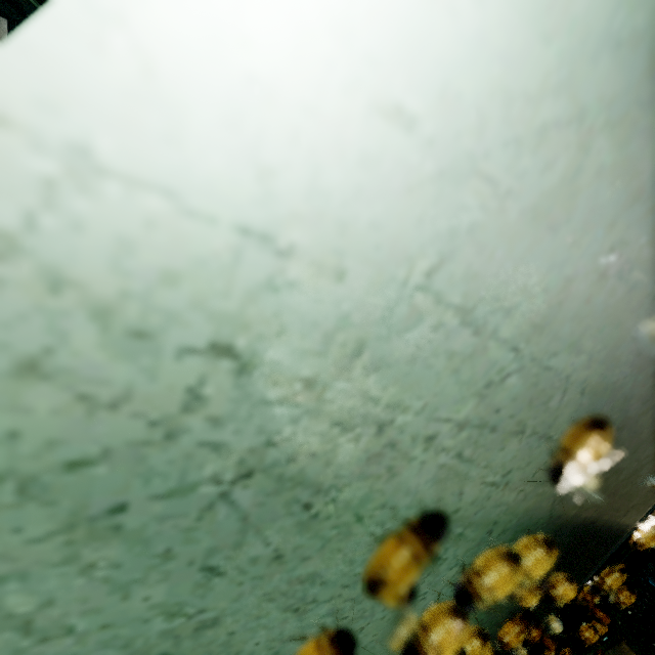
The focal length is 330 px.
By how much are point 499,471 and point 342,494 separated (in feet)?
0.65

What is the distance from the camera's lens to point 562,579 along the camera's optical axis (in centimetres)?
21

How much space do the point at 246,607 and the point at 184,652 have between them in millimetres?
63

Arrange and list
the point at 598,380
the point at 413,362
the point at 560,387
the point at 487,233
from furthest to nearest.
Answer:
1. the point at 598,380
2. the point at 560,387
3. the point at 413,362
4. the point at 487,233

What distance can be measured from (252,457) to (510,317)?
0.21 metres

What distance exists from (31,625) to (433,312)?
32 centimetres

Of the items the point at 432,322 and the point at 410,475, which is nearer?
the point at 432,322

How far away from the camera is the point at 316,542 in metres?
0.29

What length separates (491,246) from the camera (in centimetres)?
21

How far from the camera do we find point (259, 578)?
0.91 feet

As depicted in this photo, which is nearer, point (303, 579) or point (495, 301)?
point (495, 301)

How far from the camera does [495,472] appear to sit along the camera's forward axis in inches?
14.0

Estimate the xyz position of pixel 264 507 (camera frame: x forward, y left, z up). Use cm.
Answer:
(24, 5, -13)

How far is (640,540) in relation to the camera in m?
0.25

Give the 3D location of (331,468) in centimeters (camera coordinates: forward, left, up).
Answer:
(25, 0, -11)

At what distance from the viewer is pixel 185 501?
21 cm

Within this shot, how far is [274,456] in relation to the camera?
22 cm

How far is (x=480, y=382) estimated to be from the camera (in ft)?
0.89

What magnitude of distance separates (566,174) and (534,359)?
151 mm

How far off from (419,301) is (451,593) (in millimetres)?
498

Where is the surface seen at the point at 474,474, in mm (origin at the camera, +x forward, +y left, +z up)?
(338, -152, -152)

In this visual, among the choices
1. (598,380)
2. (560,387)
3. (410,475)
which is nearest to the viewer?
(410,475)

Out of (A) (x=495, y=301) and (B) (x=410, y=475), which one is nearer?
(A) (x=495, y=301)
